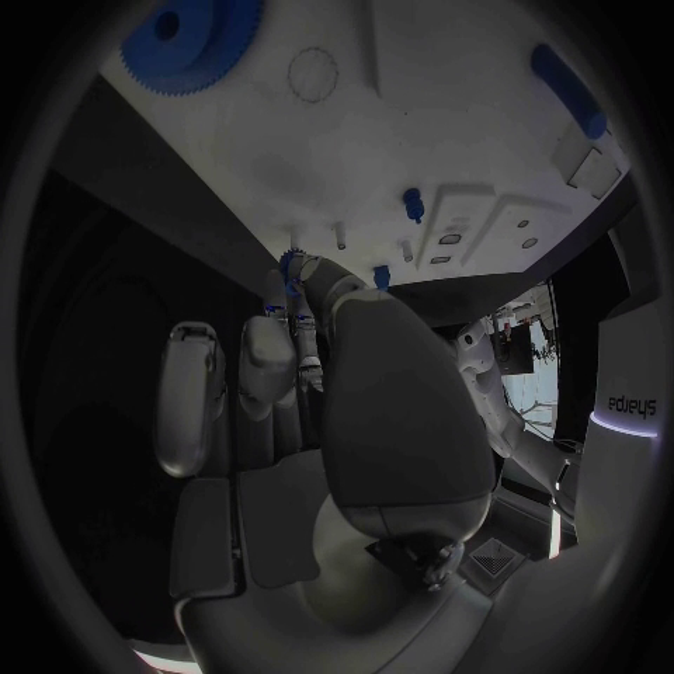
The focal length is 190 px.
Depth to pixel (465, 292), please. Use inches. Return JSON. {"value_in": 13.1}
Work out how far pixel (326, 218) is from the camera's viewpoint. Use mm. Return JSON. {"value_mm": 147}
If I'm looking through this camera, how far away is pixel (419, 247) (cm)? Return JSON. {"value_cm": 19.0}
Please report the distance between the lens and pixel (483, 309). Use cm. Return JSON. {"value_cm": 44.8}
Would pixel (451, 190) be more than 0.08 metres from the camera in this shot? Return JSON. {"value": true}
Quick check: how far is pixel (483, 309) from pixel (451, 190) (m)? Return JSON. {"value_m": 0.488}
